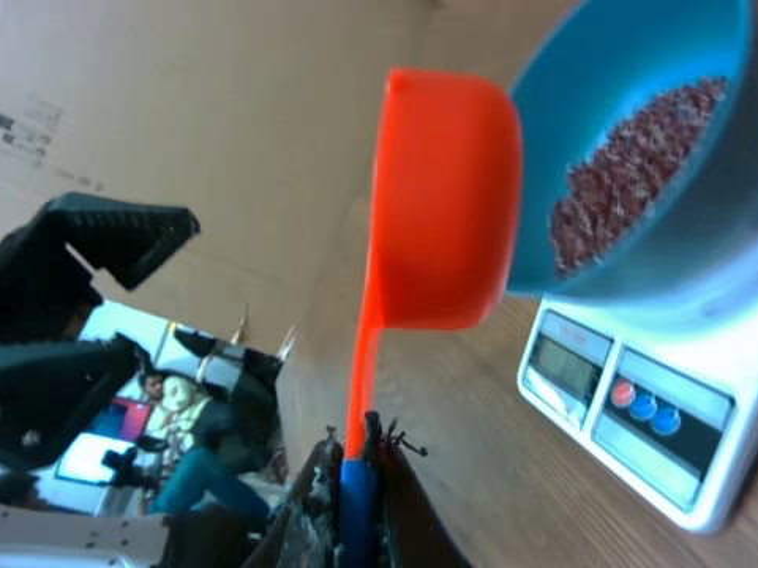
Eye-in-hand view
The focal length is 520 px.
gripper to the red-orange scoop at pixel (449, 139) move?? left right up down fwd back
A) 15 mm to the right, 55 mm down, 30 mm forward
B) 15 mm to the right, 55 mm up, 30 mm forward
B
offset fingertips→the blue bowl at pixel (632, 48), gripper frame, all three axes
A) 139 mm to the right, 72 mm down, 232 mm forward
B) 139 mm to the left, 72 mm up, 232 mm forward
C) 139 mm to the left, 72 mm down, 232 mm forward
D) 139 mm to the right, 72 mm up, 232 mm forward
D
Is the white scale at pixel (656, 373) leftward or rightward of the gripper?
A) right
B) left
A
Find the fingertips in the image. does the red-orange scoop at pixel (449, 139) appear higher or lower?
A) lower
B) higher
B
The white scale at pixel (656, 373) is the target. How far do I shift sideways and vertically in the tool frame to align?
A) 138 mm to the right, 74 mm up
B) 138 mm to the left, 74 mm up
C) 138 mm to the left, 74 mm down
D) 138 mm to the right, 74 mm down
D
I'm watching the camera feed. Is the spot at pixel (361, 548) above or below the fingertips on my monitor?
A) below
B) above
A
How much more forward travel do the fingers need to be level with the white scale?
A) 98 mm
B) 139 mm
B
